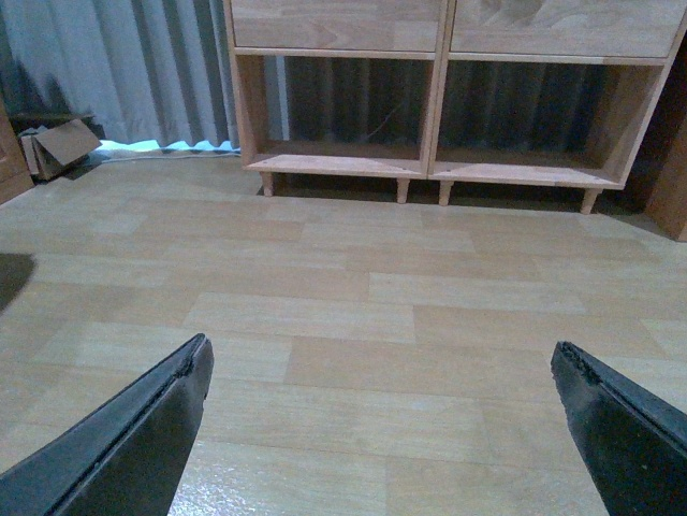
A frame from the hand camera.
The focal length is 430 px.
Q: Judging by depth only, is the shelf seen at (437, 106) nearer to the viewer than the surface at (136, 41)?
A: yep
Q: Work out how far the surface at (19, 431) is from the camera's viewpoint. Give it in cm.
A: 66.3
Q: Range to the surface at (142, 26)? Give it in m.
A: 1.566
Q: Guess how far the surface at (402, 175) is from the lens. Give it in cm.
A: 140.2
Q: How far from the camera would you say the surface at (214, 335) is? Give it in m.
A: 0.851
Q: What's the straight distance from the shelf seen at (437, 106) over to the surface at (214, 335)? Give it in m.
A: 0.895
